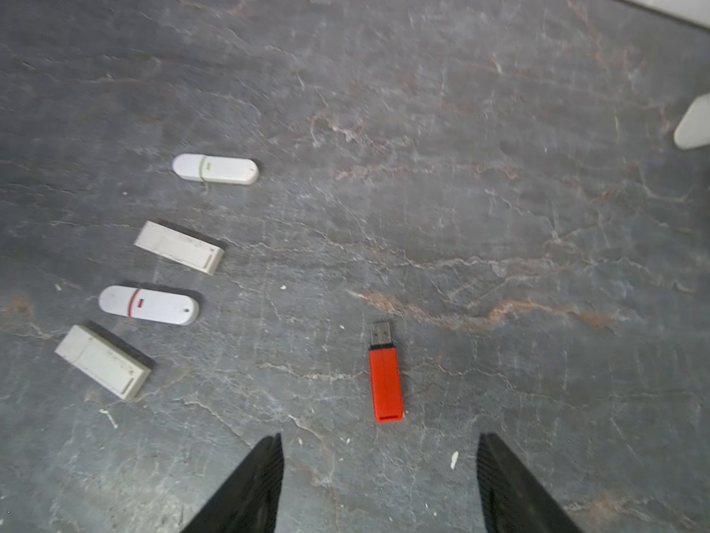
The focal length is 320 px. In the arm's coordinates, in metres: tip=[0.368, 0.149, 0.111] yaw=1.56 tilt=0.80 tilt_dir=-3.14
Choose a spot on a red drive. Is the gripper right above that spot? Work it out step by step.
Red drive: pixel (385, 384)
Going straight down, the gripper lands at: (385, 419)
Offset right in the image: about 0.001 m
Offset up in the image: about 0.018 m
Image right, in the arm's axes = (cos(yaw), sin(yaw)) = (cos(1.56), sin(1.56)) = (0.011, 1.000)
Image up, in the arm's axes = (-sin(yaw), cos(yaw)) = (-1.000, 0.011)
Move = offset right * image right + offset up * image up = 0.001 * (0.011, 1.000) + 0.018 * (-1.000, 0.011) = (-0.018, 0.001) m
New position = tip + move = (0.368, 0.149) + (-0.018, 0.001) = (0.350, 0.150) m
Distance to move = sqrt((-0.018)^2 + 0.001^2) = 0.018 m
Lined up (within 0.02 m)? 0.018 < 0.02, so yes
